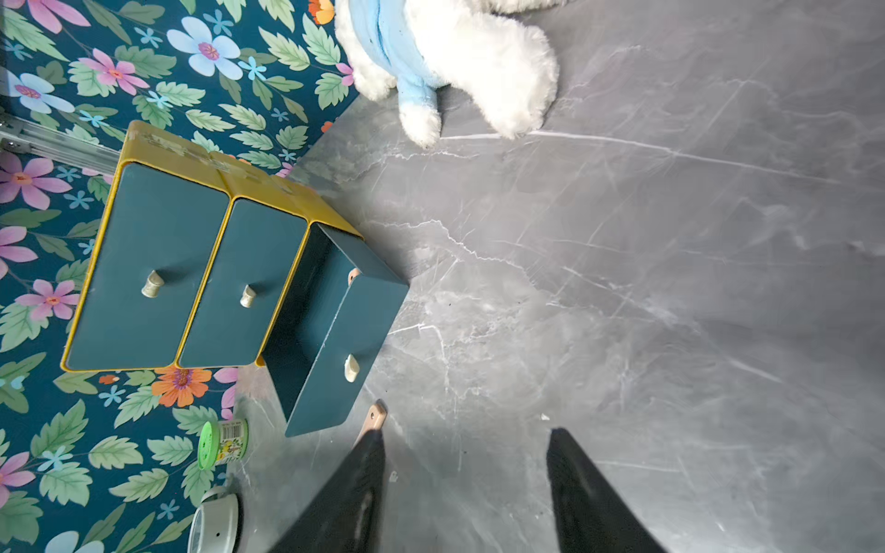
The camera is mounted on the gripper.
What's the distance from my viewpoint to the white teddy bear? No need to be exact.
28 centimetres.
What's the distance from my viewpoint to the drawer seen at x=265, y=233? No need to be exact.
33 centimetres.
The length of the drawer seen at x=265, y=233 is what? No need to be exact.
18 centimetres.
